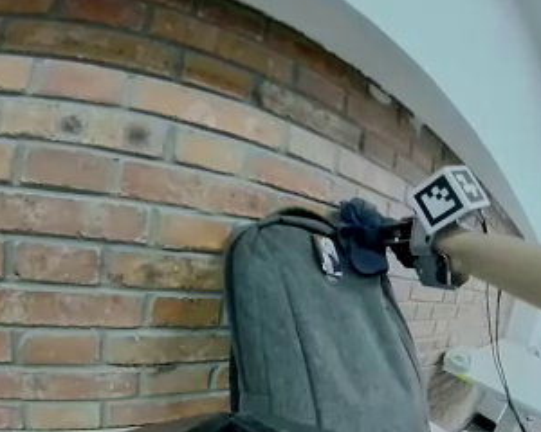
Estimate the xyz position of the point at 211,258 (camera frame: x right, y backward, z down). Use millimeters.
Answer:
(-85, -387, 60)

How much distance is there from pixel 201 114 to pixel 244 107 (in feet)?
0.234

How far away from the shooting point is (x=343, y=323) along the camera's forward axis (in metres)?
0.306

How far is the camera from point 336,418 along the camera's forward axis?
203mm

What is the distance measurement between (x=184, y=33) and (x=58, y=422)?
0.603 m

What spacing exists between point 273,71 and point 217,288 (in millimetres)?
363

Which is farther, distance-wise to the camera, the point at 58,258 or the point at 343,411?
the point at 58,258

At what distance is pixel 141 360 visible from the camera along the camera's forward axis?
32.2 cm

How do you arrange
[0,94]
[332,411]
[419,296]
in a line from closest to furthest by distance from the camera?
[332,411] → [0,94] → [419,296]

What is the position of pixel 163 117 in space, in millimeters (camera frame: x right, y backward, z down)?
(-139, -351, -137)

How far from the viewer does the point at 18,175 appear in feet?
0.821

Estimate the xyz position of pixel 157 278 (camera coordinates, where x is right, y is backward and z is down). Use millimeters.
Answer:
(-153, -342, 81)

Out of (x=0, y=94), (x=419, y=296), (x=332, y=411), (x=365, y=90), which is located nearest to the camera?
(x=332, y=411)

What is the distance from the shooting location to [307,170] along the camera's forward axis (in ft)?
1.590

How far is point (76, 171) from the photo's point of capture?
29.0cm

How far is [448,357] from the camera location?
851 mm

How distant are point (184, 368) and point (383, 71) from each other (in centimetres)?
61.4

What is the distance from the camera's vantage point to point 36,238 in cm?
25.9

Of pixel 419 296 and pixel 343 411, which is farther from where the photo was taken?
pixel 419 296

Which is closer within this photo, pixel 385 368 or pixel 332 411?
pixel 332 411

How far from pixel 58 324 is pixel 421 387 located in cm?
47.8

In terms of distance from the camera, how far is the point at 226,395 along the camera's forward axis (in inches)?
15.64

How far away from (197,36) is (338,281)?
406 millimetres
